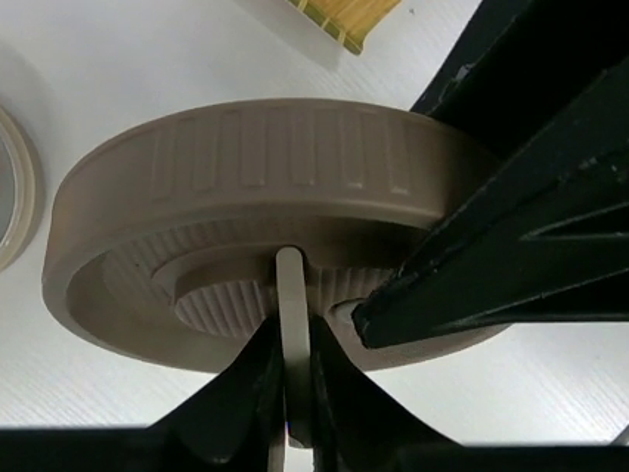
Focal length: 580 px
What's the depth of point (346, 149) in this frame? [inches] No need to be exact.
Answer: 4 inches
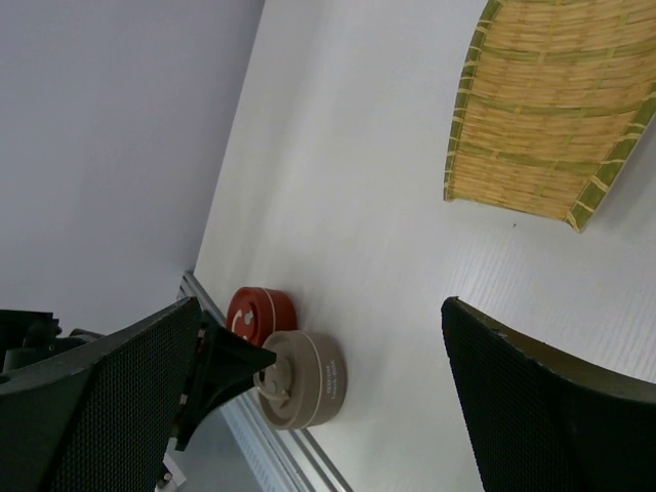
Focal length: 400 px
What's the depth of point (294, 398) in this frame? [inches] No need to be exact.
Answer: 18 inches
